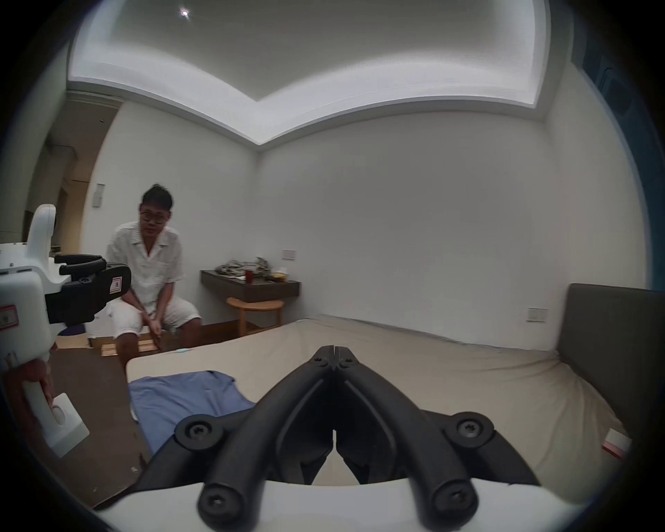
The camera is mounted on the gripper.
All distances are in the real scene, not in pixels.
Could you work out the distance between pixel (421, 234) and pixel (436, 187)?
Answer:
0.39 meters.
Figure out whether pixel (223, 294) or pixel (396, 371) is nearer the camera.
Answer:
Pixel (396, 371).
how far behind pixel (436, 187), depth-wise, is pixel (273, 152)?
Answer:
0.91 meters.
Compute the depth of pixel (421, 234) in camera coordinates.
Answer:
1.33 meters.
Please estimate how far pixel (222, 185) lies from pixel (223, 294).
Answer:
1.30 meters.
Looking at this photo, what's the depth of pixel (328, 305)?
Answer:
1.72 meters.
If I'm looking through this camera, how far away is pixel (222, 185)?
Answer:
1.96 meters.
